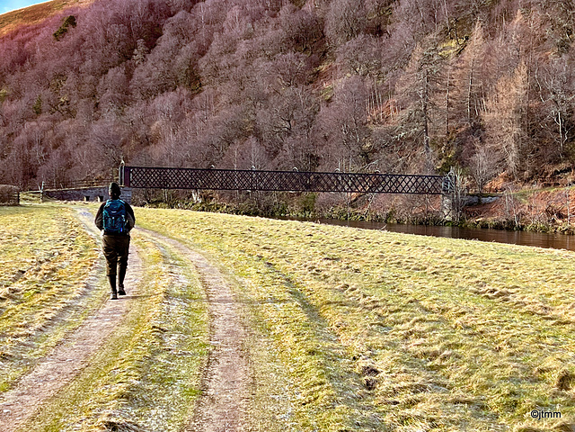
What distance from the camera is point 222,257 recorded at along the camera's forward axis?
13.9m

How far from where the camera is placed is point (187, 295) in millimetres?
8883

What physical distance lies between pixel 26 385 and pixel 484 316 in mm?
7495

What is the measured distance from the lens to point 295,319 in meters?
7.68

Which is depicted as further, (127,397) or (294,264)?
(294,264)

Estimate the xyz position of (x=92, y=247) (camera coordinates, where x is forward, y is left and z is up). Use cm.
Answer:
(1480, 681, -108)

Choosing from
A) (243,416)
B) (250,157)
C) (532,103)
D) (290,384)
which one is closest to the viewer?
(243,416)

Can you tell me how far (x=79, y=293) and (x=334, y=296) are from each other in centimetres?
536

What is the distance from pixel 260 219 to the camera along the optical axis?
2875cm

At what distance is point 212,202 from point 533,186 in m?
41.5

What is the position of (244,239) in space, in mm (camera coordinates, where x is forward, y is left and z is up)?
(17812, 1790, -998)

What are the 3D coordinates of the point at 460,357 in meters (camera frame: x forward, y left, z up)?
(6.26, -2.55, -2.08)

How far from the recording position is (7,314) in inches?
281

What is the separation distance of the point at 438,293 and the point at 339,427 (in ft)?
21.0

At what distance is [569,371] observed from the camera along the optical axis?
225 inches

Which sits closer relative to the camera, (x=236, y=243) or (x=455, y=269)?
(x=455, y=269)

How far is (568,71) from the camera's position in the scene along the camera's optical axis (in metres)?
47.9

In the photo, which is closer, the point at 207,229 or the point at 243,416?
the point at 243,416

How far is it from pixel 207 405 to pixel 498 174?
51373 mm

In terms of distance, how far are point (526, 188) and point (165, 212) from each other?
118 ft

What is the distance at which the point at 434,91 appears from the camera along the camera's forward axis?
5575 cm

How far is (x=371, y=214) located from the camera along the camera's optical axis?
164 feet

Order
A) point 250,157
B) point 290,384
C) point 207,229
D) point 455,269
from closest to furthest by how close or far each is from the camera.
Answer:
point 290,384 < point 455,269 < point 207,229 < point 250,157
